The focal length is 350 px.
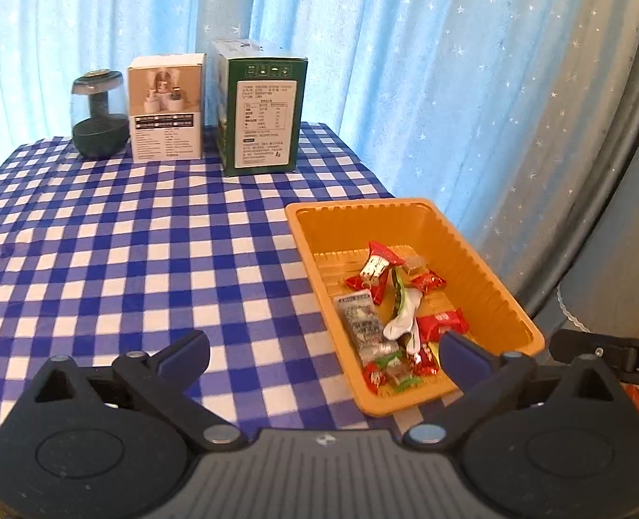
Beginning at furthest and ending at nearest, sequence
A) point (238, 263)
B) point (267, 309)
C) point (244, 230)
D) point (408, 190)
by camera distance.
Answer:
point (408, 190) → point (244, 230) → point (238, 263) → point (267, 309)

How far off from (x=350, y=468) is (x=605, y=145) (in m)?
1.26

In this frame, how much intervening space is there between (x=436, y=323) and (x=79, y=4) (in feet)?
3.45

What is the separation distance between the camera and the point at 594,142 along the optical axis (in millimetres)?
801

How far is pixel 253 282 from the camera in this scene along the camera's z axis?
406mm

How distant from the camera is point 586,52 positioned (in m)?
0.69

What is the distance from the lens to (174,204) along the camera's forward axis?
1.607 feet

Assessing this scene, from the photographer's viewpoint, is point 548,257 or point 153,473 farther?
point 548,257

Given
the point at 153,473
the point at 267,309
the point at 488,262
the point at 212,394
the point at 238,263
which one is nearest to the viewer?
the point at 153,473

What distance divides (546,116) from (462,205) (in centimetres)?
42.0

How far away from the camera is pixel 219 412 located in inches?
11.11

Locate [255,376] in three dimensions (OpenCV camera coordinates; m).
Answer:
(-0.061, 0.111, 0.316)

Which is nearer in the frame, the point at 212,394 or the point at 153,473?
the point at 153,473

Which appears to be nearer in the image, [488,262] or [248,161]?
[248,161]

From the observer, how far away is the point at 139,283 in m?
0.37

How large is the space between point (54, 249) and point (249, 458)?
18.96 inches

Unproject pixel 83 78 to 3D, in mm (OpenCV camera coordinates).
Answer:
(-446, -335, 484)

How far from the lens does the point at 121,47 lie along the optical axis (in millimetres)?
661

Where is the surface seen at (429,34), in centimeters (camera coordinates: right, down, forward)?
(26.9, -55.1, 70.1)

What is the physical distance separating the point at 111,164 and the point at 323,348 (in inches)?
20.53

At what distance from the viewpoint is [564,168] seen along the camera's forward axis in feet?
3.00

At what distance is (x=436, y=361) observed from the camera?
34.5 centimetres

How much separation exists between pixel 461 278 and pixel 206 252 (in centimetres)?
32.1
